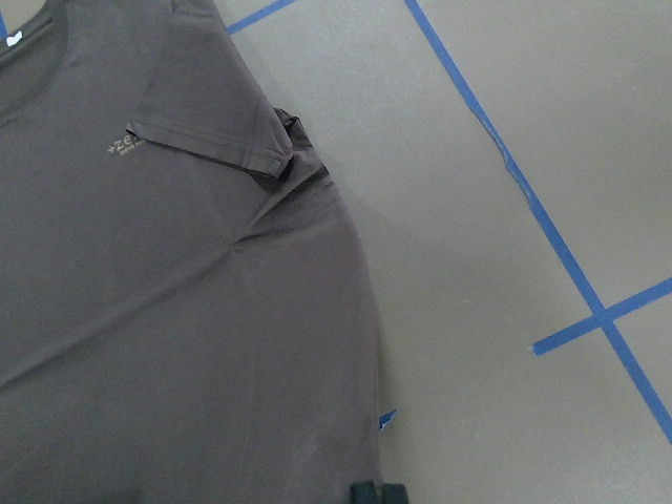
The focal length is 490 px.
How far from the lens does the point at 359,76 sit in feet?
1.49

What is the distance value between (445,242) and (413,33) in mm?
203

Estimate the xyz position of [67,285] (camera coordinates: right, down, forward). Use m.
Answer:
(-0.251, 0.032, 0.451)

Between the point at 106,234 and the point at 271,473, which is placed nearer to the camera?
the point at 271,473

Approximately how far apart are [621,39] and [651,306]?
9.14 inches

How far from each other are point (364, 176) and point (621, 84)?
231mm

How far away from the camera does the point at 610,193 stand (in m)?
0.40

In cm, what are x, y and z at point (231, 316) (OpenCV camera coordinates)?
(-9.2, 5.7, 42.1)

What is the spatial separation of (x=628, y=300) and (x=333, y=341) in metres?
0.23

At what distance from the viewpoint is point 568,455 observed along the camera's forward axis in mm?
358

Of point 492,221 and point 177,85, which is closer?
point 492,221

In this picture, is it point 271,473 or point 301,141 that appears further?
point 301,141

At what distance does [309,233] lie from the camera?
42.7cm

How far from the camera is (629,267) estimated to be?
1.247ft

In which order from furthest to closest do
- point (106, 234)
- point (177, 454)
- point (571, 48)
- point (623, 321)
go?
point (106, 234) > point (571, 48) > point (177, 454) > point (623, 321)

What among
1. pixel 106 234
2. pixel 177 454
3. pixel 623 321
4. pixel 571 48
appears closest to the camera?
pixel 623 321

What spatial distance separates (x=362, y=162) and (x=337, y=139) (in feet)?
0.11

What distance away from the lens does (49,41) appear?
52.2 cm

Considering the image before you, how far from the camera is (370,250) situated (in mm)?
416

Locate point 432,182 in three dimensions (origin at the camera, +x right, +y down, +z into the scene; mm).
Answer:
(82, -59, 421)

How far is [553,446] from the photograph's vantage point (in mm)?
361

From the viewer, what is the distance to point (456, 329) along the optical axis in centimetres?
39.1

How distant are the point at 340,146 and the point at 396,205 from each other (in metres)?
0.08
